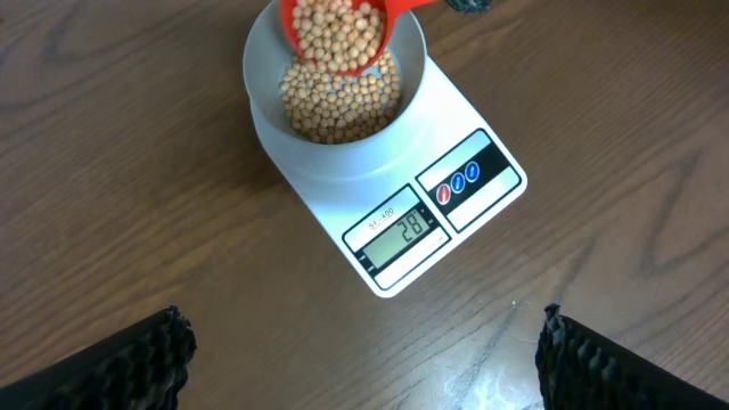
Question: gripper has to go left to reach the scale at (401, 189)? Answer yes or no.
Answer: no

Question: Exercise: find the lateral displacement from the fingertips to the display at (411, 227). [metres]
Answer: Probably 0.034 m right.

Question: Tell me how much farther the gripper must advance to line up with the display at (411, 227). [metres]
Answer: Close to 0.179 m.

